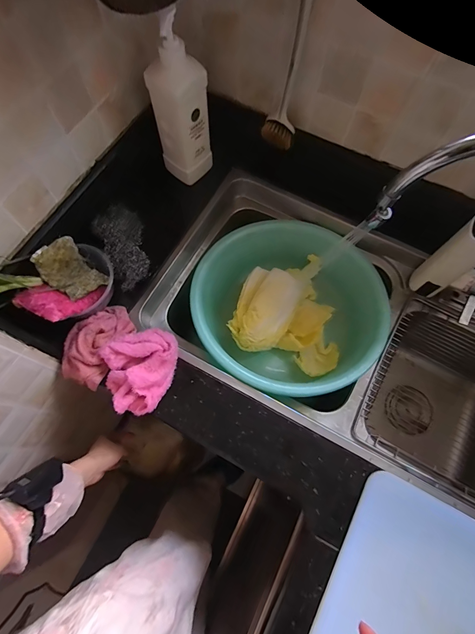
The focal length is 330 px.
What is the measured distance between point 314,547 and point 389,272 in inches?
21.15

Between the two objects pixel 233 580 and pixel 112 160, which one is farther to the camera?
pixel 233 580

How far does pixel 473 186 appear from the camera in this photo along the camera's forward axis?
57.4 cm

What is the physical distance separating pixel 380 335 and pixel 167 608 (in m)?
0.561

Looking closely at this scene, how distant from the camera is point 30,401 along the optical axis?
545mm

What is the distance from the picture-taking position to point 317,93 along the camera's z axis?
0.572 meters

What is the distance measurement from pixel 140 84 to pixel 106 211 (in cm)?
23.1

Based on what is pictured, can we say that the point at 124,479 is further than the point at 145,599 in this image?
Yes

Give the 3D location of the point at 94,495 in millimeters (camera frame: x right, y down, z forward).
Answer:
(-500, 626, 1134)

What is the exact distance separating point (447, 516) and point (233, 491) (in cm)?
80.3

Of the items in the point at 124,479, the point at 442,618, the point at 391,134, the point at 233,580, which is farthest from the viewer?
the point at 124,479

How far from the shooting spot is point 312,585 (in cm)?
46.9

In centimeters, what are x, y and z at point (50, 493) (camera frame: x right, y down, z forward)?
(-25.5, 24.1, 44.2)

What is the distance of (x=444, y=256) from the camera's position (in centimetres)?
55.9

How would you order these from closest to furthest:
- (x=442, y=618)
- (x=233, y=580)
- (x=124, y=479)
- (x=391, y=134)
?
(x=442, y=618), (x=391, y=134), (x=233, y=580), (x=124, y=479)

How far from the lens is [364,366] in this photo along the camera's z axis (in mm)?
585

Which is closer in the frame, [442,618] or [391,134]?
[442,618]

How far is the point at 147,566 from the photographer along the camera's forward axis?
52.6 centimetres

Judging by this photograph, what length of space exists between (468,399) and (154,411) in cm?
73.2

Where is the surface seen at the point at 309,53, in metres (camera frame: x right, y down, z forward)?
(0.113, -0.412, 0.526)

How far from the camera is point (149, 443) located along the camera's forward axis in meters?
1.035

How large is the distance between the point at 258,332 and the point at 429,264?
335 millimetres

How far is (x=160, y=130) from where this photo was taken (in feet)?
2.064
